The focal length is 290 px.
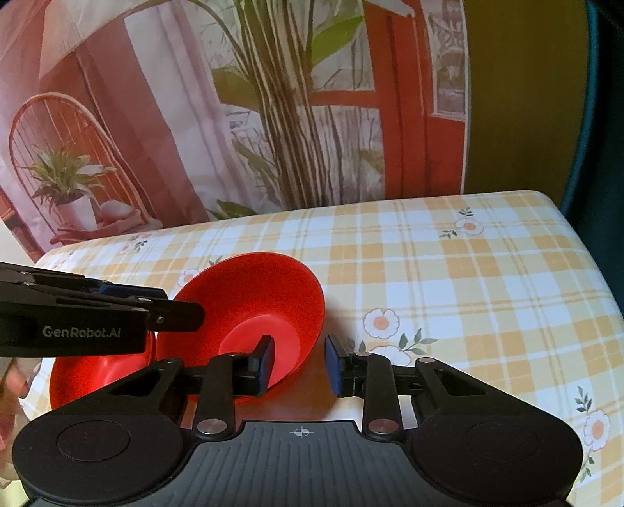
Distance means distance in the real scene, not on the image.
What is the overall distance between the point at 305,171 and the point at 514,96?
0.302 meters

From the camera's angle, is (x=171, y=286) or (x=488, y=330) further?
(x=171, y=286)

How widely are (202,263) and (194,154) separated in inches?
7.14

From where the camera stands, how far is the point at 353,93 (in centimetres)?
28.0

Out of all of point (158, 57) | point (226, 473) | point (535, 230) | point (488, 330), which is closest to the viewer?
point (226, 473)

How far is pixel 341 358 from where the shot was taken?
9.9 cm

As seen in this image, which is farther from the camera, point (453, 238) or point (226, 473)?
point (453, 238)

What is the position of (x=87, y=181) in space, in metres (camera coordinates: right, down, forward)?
(-0.403, -0.176, 0.434)

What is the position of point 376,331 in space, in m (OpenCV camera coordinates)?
(0.058, 0.043, 0.208)

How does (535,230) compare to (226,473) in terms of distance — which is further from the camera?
(535,230)

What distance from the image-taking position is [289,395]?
7.42 inches

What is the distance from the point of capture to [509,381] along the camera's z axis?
0.151 metres

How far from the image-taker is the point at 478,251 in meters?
0.235

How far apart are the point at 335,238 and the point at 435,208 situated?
4.77 inches

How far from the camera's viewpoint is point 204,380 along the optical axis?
0.077 m

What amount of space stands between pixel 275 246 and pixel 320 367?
0.483 feet

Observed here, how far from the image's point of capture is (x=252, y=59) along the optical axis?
0.871 feet

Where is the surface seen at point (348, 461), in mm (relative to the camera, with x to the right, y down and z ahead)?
(10, 36, 47)

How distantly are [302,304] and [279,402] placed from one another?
7.1 cm

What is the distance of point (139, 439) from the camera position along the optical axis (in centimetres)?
4.7

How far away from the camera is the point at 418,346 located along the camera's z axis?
0.625 feet

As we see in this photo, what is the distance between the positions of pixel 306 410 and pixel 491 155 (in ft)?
1.189

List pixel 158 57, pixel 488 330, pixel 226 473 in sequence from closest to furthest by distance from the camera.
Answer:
pixel 226 473 → pixel 488 330 → pixel 158 57
